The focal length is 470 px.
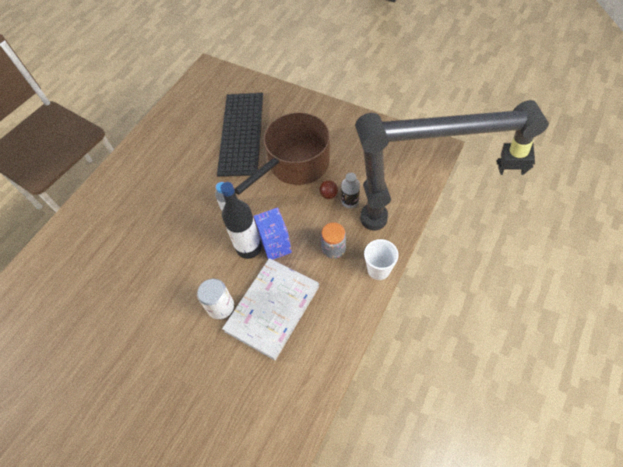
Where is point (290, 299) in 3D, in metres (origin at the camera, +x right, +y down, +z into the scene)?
(-0.055, 0.175, 1.239)

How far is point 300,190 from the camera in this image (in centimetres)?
144.6

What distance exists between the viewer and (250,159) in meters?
1.497

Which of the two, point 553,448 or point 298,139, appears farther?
point 553,448

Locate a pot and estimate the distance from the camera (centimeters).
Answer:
(294, 146), 153.0 centimeters

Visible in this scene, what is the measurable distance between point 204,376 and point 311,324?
0.301 meters

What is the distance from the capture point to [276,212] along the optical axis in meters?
1.260

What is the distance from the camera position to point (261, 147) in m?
1.541

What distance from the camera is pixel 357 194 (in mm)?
1353

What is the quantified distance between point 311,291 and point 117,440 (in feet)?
1.940

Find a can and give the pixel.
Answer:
(215, 298)

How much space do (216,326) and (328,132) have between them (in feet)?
2.146

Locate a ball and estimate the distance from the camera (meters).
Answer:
[329, 189], 1.378 meters

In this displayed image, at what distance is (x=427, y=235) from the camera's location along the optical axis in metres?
2.366

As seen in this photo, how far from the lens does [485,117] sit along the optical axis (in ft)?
3.512

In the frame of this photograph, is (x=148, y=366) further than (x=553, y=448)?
No

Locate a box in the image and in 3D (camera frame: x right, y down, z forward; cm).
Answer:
[273,233], at (-9.9, 0.1, 122.6)

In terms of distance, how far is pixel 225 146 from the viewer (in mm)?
1530

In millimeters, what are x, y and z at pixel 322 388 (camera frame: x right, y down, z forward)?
(28, 382, 1145)

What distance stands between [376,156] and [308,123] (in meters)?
0.463

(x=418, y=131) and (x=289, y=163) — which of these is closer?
(x=418, y=131)
